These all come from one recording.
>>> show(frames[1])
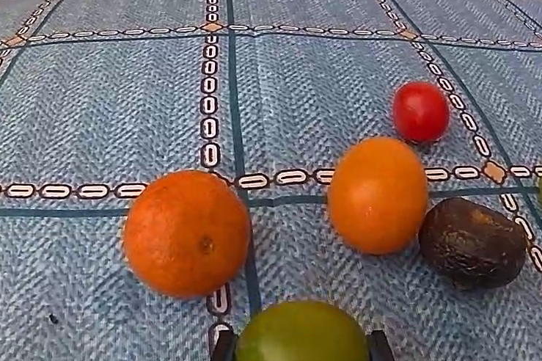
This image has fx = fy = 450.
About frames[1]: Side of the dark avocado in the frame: right.
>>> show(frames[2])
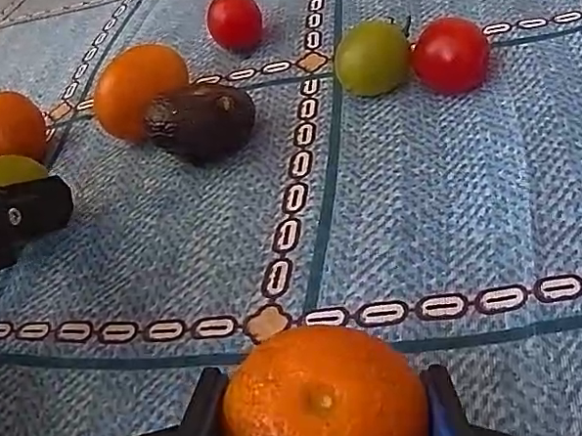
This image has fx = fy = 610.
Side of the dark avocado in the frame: left.
